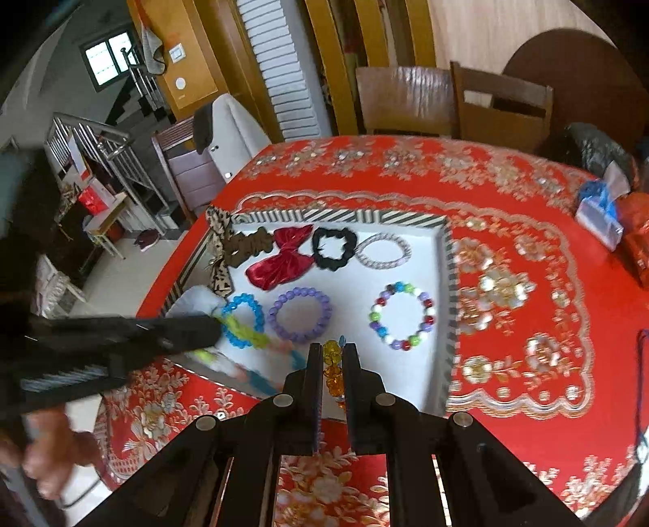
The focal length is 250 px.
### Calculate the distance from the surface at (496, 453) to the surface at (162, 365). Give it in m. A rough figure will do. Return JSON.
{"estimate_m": 0.35}

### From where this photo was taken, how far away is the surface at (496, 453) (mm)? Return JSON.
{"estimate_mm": 46}

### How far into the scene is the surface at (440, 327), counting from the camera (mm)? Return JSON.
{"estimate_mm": 219}

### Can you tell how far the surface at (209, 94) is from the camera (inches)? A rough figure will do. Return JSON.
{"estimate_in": 30}

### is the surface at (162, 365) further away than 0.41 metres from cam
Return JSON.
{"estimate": false}

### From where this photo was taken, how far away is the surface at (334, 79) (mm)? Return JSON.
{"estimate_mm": 725}

